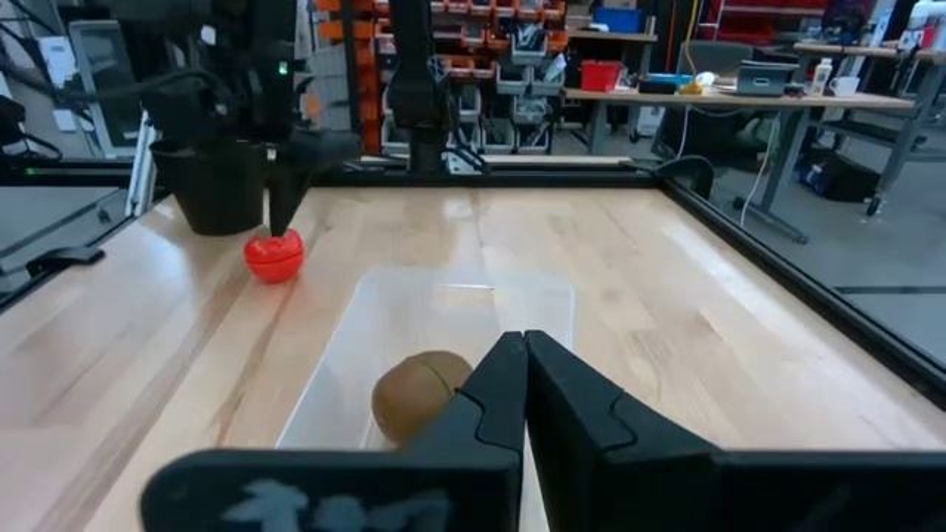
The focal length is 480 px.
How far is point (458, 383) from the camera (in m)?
0.286
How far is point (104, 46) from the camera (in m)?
2.221
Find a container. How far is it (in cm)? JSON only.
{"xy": [419, 309], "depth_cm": 43.2}
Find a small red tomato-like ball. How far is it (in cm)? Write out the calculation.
Location: (274, 253)
Edges: (271, 237), (279, 281)
Apparent span = √((279 − 271)² + (281 − 237)²) = 45 px
Physical span ≈ 4.1 cm
Distance = focal length × physical span ÷ apparent span = 480 × 4.1 ÷ 45 = 43.7 cm
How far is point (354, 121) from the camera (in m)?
2.574
